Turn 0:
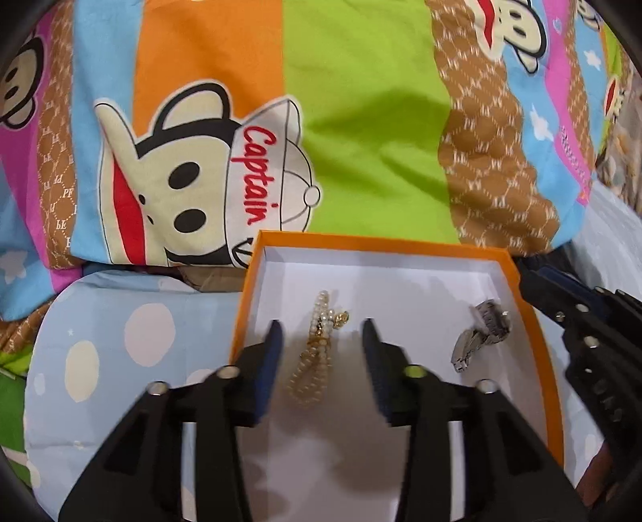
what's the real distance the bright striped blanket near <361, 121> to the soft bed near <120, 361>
26.6 cm
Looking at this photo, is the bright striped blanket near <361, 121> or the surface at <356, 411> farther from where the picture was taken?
The bright striped blanket near <361, 121>
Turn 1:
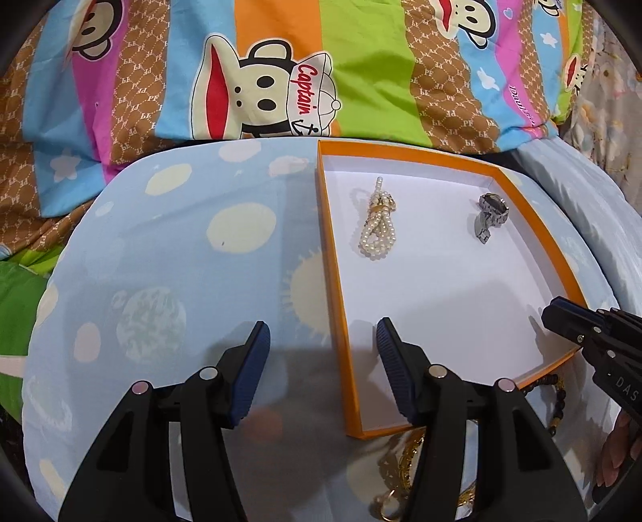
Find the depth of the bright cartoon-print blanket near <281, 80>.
27.5 cm
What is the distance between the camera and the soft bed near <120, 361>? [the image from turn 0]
12.2 cm
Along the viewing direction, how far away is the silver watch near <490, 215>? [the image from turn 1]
18.5 cm
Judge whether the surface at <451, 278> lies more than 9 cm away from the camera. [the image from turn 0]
Yes
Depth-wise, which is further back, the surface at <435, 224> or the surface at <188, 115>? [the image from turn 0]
The surface at <435, 224>
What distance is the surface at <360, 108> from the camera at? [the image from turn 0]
17.4 cm
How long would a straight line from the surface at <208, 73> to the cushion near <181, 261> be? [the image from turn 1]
28.1 cm
